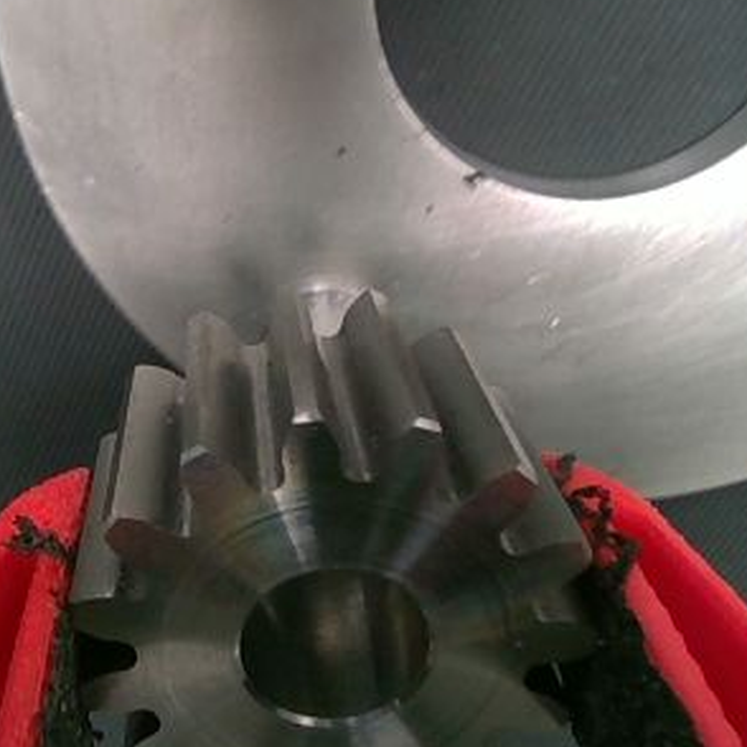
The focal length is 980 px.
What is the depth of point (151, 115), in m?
0.11
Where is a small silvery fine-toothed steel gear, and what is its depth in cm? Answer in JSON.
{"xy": [331, 555], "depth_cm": 7.6}
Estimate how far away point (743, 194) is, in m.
0.11
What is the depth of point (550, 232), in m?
0.12
